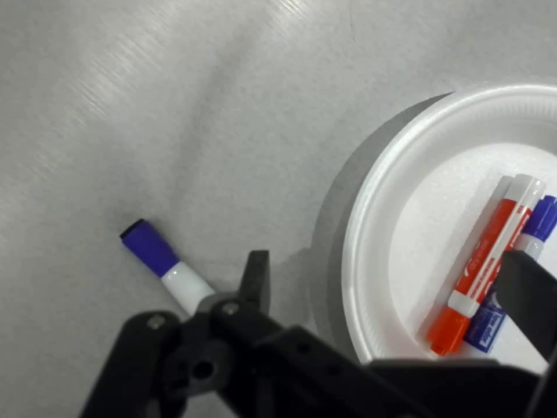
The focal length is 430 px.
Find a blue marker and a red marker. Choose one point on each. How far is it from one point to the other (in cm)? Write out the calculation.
Blue marker: at (533, 238), depth ~ 25.8 cm
Red marker: at (487, 258), depth ~ 25.4 cm
Gap in the image plane ~ 3.2 cm
Depth gap = 25.8 - 25.4 = 0.4 cm
Straight-line distance = sqrt(gap in the image plane**2 + depth gap**2) = sqrt(3.2**2 + 0.4**2) = 3.2 cm
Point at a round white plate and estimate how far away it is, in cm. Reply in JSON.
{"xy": [359, 232], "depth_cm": 23.7}
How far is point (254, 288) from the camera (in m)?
0.13
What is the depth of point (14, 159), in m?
0.24
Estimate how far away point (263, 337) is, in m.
0.10
